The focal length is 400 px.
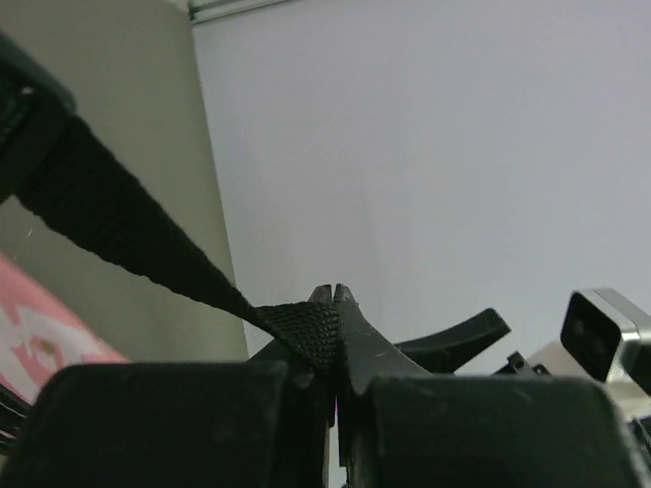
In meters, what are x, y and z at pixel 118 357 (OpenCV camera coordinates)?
(-0.207, 0.110, 0.384)

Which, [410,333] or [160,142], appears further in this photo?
[410,333]

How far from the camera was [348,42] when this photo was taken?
0.60 metres

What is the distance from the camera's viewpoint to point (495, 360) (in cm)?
64.9

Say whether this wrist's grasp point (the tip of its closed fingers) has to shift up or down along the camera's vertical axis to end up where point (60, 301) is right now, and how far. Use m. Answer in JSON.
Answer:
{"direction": "down", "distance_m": 0.031}

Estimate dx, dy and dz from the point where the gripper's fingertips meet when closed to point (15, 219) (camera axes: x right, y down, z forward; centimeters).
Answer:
(-25.4, -4.0, 16.6)

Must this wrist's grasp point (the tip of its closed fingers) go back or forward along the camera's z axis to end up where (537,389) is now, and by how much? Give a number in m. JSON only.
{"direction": "back", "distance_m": 0.117}

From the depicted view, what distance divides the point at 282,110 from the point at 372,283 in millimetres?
323

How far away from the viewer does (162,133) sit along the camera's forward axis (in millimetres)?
501

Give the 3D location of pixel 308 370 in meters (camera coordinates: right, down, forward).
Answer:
(-0.004, 0.023, 0.073)

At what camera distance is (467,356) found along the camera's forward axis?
10.36 inches

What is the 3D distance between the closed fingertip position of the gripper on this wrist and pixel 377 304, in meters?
0.54

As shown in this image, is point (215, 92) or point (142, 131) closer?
point (142, 131)

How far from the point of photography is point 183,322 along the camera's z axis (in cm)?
51.5

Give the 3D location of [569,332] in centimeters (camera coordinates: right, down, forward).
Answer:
(14.6, 5.4, 24.2)

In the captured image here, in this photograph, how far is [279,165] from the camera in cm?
67.0

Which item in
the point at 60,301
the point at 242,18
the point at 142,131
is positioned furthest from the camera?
the point at 242,18

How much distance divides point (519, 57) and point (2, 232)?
62.9cm

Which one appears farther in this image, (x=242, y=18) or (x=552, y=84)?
(x=242, y=18)

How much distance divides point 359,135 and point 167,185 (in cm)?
29.9

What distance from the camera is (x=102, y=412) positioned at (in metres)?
0.03

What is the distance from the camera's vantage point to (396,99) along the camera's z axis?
1.983ft

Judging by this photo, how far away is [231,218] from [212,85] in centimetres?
22.5

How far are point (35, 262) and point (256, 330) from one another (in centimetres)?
40.3

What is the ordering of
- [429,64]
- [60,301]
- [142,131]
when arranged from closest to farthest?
[60,301] → [142,131] → [429,64]

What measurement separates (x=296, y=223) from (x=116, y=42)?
35.9 cm

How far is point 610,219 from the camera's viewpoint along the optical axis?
566 mm
